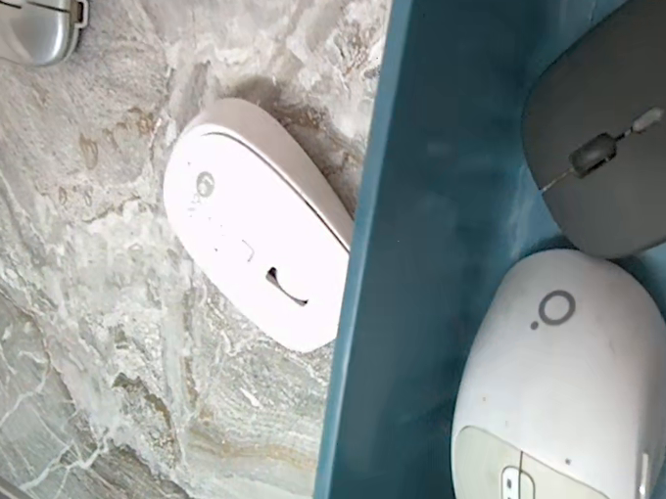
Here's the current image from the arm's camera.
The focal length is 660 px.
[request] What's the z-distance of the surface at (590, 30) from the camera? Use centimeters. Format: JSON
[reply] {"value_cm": 16.5}
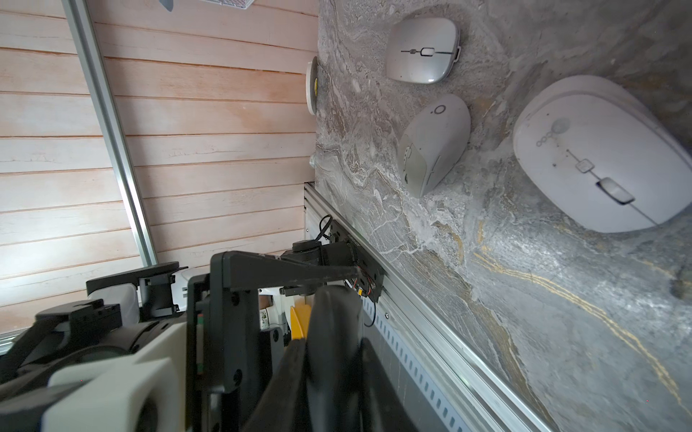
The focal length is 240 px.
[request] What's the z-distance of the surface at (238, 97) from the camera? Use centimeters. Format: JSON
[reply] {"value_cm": 58.3}
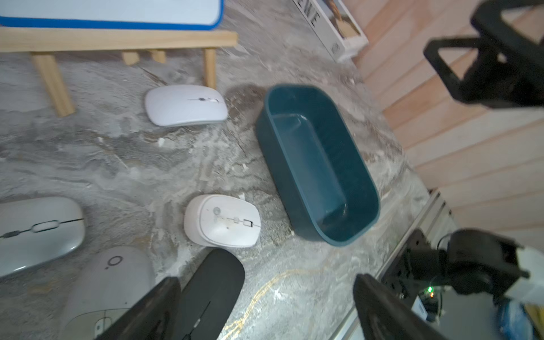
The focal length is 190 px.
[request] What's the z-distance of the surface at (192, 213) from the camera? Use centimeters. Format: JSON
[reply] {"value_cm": 21.9}
